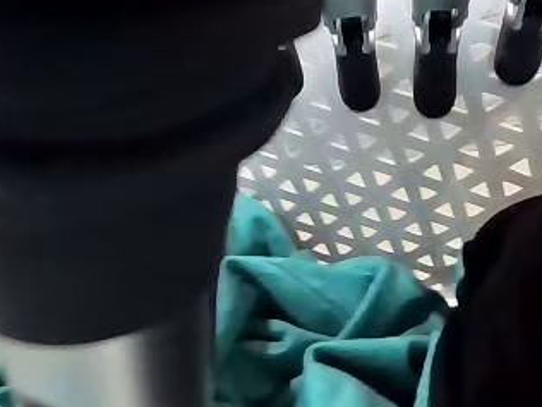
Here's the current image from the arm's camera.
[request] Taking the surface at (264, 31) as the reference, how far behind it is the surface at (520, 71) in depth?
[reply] approx. 8.9 cm
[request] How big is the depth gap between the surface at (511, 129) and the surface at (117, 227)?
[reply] approx. 13.2 cm
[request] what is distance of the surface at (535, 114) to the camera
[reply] approx. 19.3 cm
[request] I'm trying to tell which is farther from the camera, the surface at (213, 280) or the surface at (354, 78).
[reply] the surface at (354, 78)
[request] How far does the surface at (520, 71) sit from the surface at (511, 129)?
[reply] approx. 5.6 cm
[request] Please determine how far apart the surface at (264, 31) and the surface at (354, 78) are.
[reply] approx. 11.2 cm
